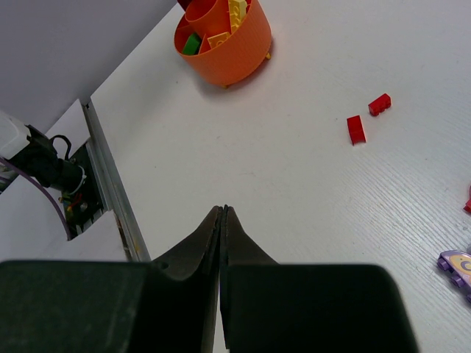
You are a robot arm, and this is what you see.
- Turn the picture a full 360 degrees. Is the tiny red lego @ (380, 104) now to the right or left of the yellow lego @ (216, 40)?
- Right.
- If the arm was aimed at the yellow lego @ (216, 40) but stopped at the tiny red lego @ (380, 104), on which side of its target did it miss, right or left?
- Right.
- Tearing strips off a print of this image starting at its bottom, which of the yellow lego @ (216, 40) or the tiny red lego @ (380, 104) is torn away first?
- The tiny red lego.
